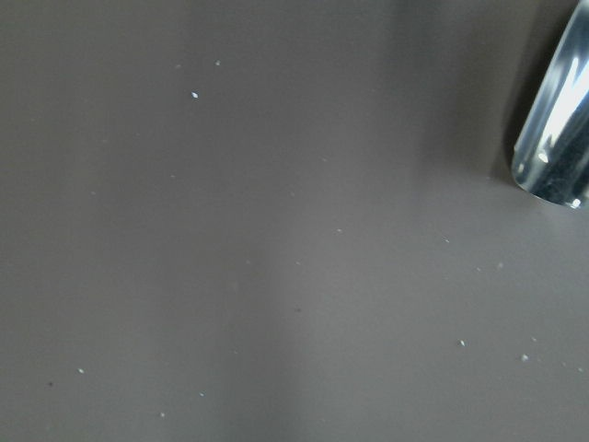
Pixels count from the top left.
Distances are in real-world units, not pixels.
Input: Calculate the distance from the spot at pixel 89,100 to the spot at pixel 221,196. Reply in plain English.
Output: Roughly 9.9 cm.
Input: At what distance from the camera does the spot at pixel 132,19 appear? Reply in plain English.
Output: Approximately 25.1 cm.
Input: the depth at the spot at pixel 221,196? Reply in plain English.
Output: That's 26.4 cm.
